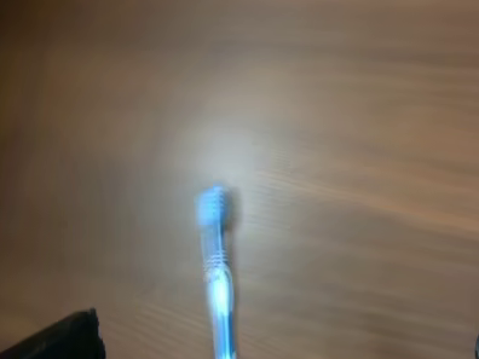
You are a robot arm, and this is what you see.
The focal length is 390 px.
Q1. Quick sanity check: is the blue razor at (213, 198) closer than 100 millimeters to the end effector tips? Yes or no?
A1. no

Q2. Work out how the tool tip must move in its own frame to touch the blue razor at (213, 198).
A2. left by 67 millimeters, down by 84 millimeters, forward by 234 millimeters

